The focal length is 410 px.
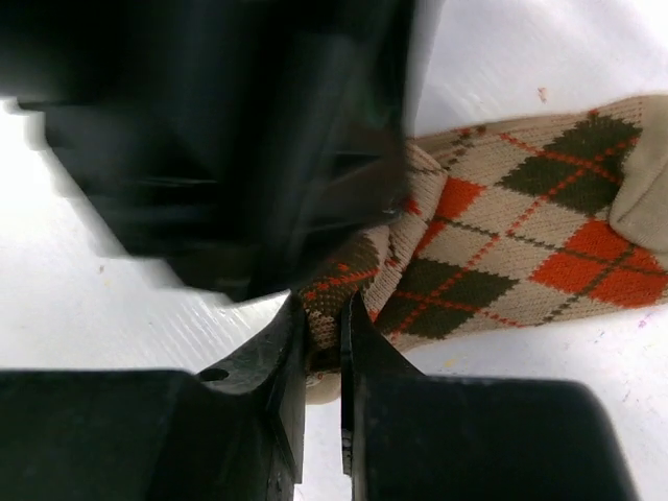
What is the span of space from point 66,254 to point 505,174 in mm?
195

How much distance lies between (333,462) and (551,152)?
15.2 cm

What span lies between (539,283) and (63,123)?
0.152 m

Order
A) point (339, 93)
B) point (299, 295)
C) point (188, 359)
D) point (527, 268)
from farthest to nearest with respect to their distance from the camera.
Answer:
1. point (188, 359)
2. point (527, 268)
3. point (299, 295)
4. point (339, 93)

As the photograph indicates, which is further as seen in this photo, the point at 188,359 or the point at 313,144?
the point at 188,359

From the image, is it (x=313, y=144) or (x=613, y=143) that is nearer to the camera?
(x=313, y=144)

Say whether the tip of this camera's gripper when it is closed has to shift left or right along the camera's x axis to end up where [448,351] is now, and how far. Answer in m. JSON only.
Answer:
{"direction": "right", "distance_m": 0.049}

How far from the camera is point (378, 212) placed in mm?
118

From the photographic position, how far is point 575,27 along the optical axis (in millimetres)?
157

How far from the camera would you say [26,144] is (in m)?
0.191

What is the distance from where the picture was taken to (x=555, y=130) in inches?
5.65

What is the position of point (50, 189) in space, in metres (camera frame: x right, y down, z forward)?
(-0.136, -0.028, 0.190)

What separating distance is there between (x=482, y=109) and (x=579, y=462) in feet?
0.511

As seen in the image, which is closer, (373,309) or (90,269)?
(373,309)

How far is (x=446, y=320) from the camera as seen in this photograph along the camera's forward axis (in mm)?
160

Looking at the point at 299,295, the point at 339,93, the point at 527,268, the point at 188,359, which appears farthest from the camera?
the point at 188,359

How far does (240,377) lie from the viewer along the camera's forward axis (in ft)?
0.237

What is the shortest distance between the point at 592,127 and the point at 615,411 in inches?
5.39

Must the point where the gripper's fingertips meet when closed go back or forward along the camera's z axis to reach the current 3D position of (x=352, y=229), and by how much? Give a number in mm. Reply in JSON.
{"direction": "back", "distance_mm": 38}

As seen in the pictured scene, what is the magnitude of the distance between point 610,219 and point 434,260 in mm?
63

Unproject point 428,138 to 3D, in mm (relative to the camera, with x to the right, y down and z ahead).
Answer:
(34, -44, 164)

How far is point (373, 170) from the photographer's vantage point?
4.01 inches

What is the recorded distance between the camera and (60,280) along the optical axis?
7.51 inches

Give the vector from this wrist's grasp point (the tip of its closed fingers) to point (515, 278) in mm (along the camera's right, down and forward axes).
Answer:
(70, -7, 5)

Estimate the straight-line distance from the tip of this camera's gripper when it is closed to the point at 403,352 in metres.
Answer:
0.044

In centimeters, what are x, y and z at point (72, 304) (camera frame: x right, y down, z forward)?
(-12.6, 2.6, 19.0)

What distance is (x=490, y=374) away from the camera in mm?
166
